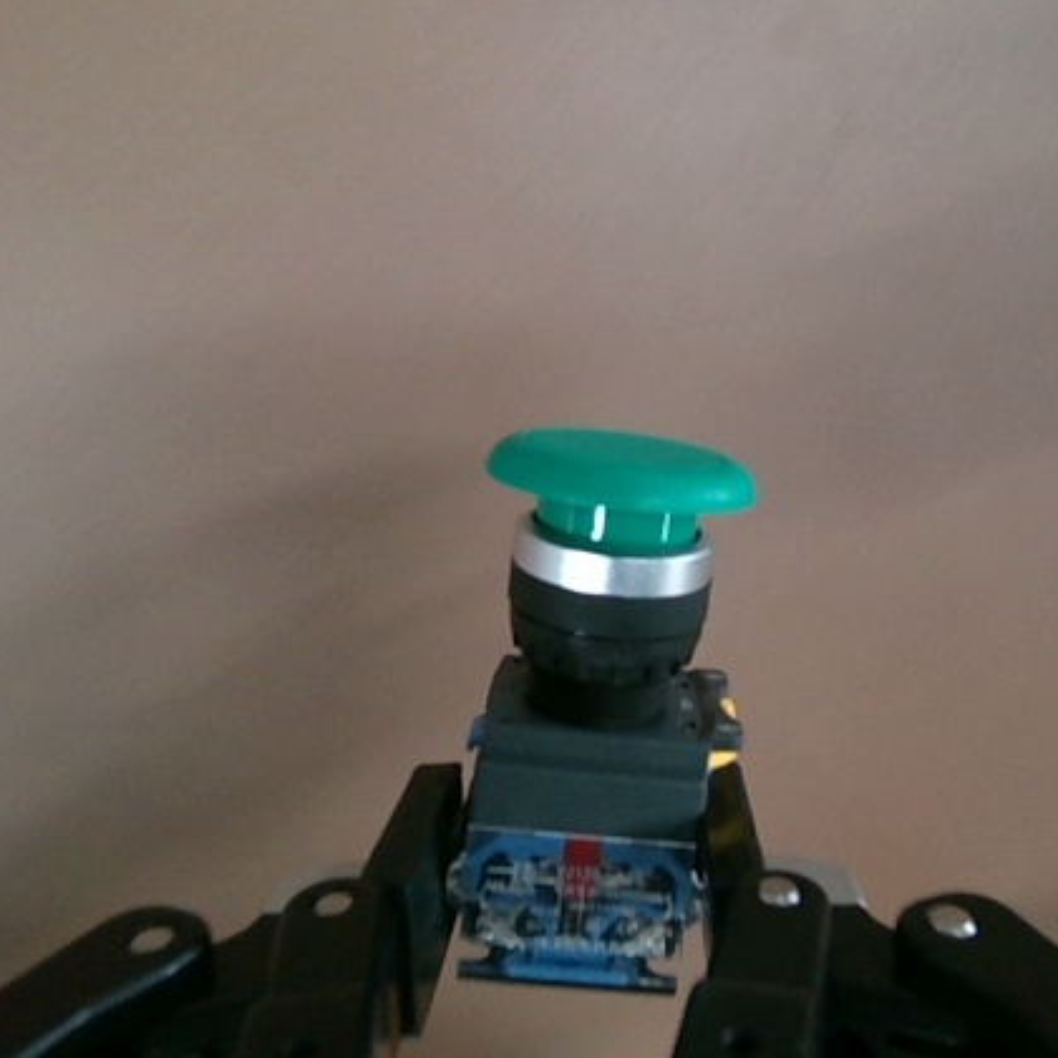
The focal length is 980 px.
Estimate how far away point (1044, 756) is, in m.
0.35
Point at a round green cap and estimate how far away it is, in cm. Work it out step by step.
Pixel: (618, 477)
Endpoints: (486, 467), (747, 510)
Size in the image = √((747 - 486)² + (510 - 467)²) = 265 px
Actual size ≈ 3.7 cm
Depth = focal length × actual size / size in the image = 980 × 3.7 / 265 = 13.7 cm
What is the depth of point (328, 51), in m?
0.26
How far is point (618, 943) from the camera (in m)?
0.14
